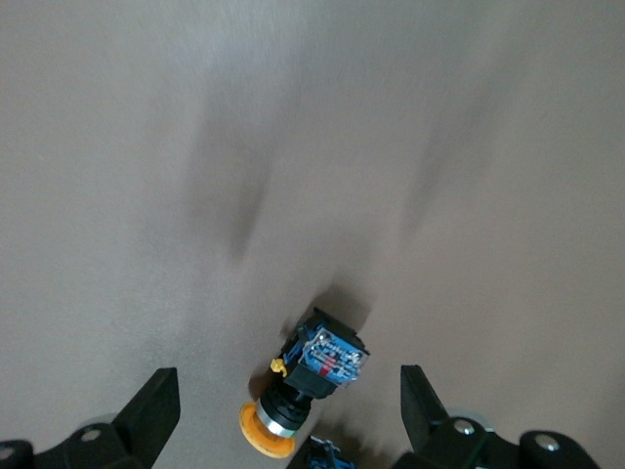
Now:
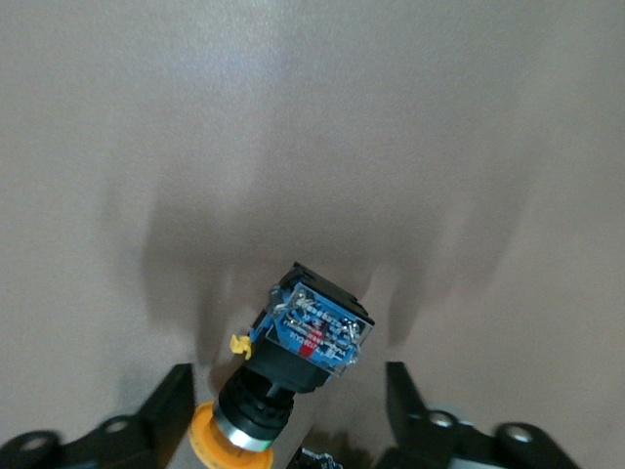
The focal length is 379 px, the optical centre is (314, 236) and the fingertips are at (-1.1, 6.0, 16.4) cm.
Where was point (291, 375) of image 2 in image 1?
[313, 387]
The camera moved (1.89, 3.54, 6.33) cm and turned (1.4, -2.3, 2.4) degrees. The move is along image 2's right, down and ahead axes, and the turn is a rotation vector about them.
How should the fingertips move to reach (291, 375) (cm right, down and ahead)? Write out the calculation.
In image 1: (313, 387)
Lens distortion: small
With the camera's turn undone = (313, 387) rotated by (-1.4, 2.3, -2.4) degrees = (335, 398)
Shift in x = 335 - 291 = 44 px
Pixels from centre = 335 - 314 = 21 px
Depth = (focal length * move right - pixels from centre * move ahead) / shift = (379 * 1.89 - 21 * 6.33) / 44 = (716.31 - 132.93) / 44 = 583.38 / 44 = 13.3 cm
Right of the camera = (x - centre x) * depth / focal length = (291 - 314) * 13.3 / 379 = -0.8 cm
Down from the camera = (y - centre y) * depth / focal length = (375 - 236) * 13.3 / 379 = 4.9 cm
From the fingertips = (right, down, depth) - fingertips = (-0.8, 4.9, 13.3) - (-1.1, 6.0, 16.4) = (0.3, -1.1, -3.1) cm
Between the fingers? maybe
